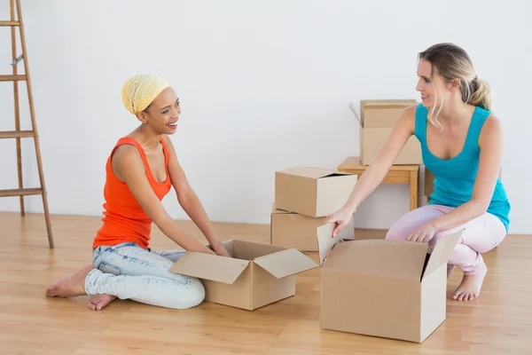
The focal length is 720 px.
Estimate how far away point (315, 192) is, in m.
3.303
